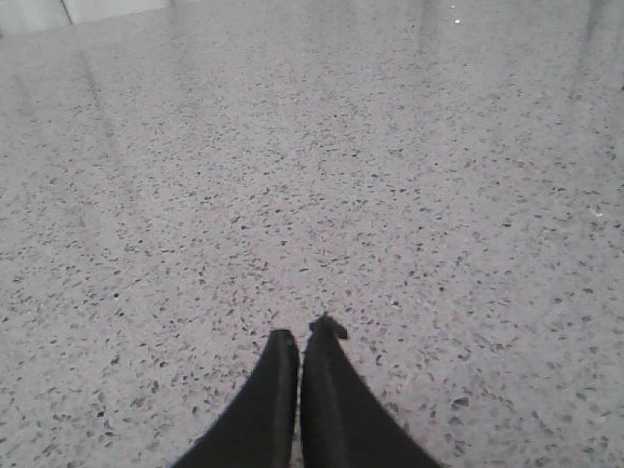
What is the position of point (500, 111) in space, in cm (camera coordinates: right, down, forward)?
(10.0, -6.5, 28.5)

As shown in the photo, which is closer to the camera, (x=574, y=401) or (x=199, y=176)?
(x=574, y=401)

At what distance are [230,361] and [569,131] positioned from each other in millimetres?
197

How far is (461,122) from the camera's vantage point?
0.923ft

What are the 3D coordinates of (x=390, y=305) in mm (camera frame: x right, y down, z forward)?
(27, 24, 185)

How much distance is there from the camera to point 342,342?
17.5cm

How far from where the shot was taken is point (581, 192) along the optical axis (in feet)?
0.729

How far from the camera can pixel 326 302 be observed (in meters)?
0.189

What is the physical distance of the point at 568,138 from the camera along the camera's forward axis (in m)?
0.256

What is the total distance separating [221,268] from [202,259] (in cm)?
1.1

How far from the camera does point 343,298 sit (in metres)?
0.190

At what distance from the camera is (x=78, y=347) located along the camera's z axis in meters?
0.186

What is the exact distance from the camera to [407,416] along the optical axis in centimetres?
15.2

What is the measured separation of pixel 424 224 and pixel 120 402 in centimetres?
12.9

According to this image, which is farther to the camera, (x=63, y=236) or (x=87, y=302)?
(x=63, y=236)

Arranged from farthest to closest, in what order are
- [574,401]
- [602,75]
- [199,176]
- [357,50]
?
[357,50]
[602,75]
[199,176]
[574,401]

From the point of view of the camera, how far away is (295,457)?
10.9 cm

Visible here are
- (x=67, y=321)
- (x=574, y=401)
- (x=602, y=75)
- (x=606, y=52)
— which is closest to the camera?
(x=574, y=401)

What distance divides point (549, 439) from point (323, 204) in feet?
0.420

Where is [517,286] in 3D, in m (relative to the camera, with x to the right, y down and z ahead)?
(0.070, 0.018, 0.185)

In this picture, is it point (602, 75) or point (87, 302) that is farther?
point (602, 75)
